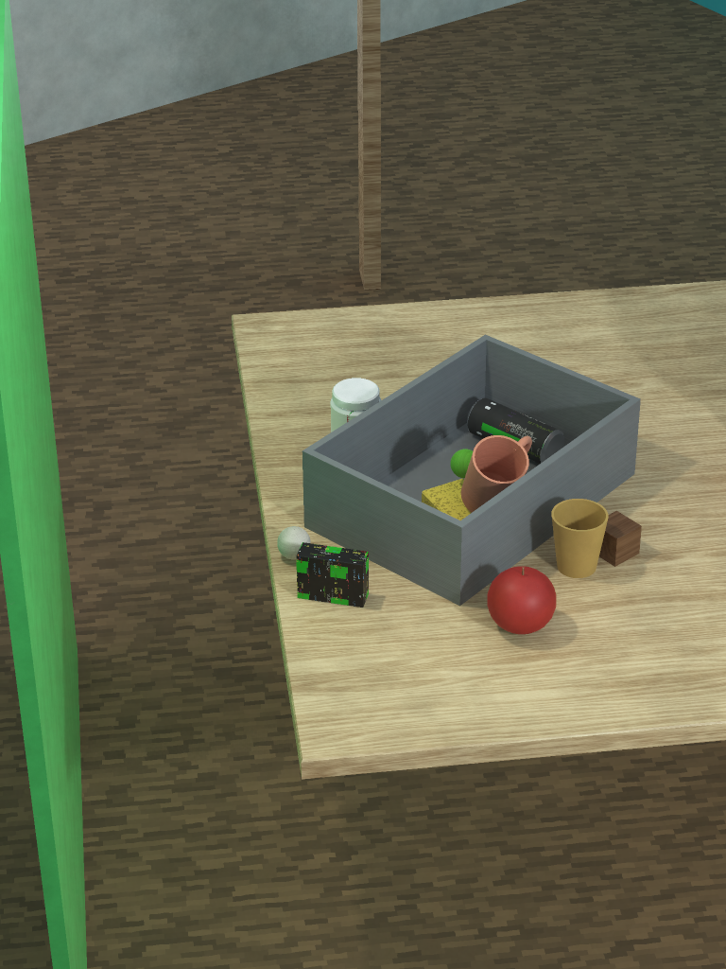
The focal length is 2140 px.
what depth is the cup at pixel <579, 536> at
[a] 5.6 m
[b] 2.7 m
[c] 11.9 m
[b] 2.7 m
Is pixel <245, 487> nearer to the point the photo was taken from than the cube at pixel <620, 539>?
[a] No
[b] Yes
[a] No
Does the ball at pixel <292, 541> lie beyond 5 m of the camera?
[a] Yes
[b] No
[b] No
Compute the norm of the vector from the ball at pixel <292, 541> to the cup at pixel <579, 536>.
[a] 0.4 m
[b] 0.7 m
[a] 0.4 m
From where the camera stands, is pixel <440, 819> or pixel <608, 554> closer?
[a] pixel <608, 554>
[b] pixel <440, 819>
[a] pixel <608, 554>
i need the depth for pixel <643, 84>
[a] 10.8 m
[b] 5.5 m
[b] 5.5 m
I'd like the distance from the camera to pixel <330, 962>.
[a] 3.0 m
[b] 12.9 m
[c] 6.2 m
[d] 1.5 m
[a] 3.0 m
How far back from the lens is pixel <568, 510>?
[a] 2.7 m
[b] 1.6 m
[a] 2.7 m
